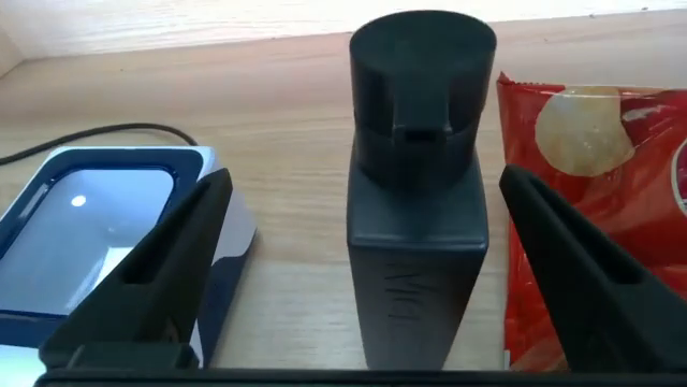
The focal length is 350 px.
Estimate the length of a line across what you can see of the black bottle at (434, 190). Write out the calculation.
Actual span ≈ 3.4 cm
Edges: (349, 189), (483, 191)
Span in the image = √((483 − 349)² + (191 − 189)²) = 134 px
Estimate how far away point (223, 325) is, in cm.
18.4
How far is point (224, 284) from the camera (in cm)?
18.1
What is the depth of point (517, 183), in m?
0.108
